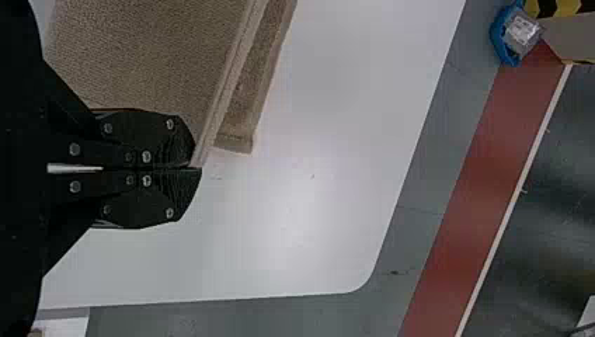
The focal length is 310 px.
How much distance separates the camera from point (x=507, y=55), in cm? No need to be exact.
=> That's 179 cm.
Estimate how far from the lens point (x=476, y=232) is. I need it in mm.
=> It's 2312 mm away.
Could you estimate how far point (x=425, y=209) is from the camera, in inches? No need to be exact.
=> Depth: 75 in.
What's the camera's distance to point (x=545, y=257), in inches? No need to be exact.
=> Roughly 128 in from the viewpoint.
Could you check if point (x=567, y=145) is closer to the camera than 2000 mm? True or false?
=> false
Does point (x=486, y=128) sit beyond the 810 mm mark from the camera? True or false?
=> true
